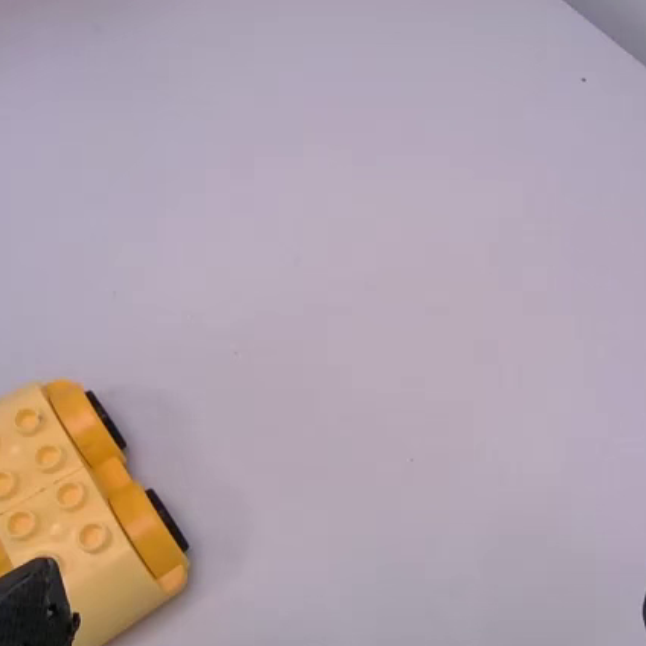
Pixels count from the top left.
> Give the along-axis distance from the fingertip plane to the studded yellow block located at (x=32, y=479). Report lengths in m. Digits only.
0.086
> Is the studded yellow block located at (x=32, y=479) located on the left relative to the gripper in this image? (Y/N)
Y
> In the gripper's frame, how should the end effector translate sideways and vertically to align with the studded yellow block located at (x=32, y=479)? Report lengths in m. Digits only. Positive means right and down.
-0.105, 0.042
